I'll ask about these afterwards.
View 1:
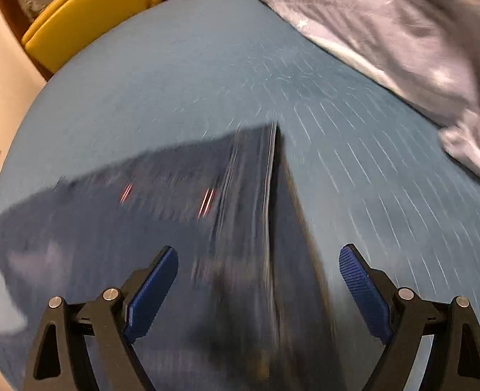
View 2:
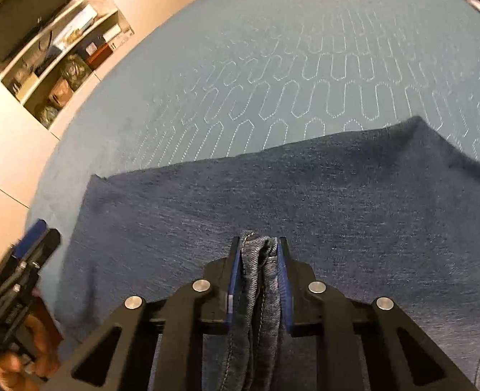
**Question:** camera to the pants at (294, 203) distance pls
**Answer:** 0.137 metres

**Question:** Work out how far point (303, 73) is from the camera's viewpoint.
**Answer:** 0.222 metres

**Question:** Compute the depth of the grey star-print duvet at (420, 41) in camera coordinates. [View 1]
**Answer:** 0.137 metres

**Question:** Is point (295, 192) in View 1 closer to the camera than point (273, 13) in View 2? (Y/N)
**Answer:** Y

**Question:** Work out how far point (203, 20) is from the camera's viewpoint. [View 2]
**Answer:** 0.486 metres

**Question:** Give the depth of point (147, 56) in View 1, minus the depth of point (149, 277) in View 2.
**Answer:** 0.273 metres

